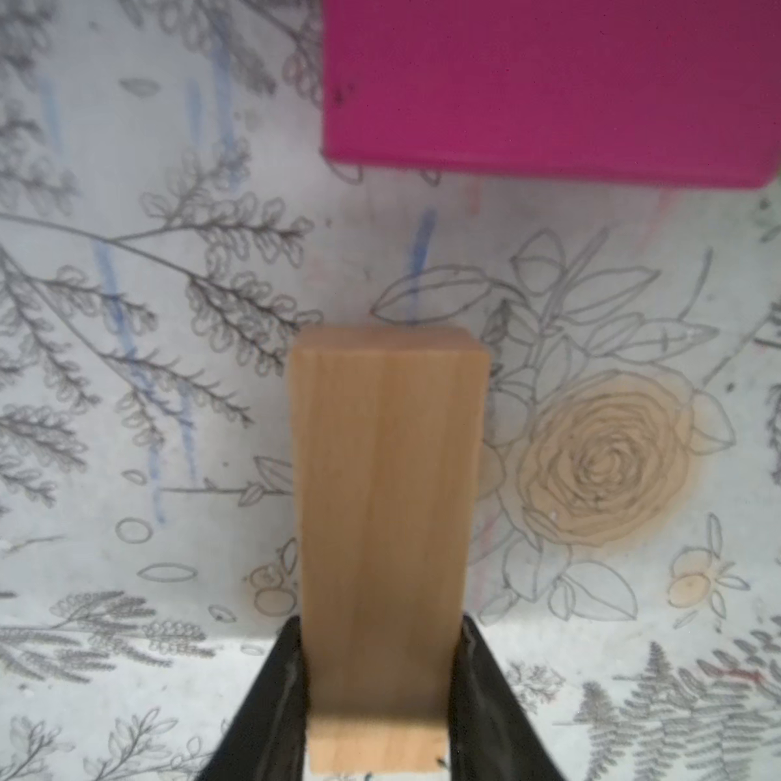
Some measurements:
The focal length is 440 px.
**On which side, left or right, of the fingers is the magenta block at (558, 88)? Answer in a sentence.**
For alignment with the magenta block at (558, 88), the direction of travel is right.

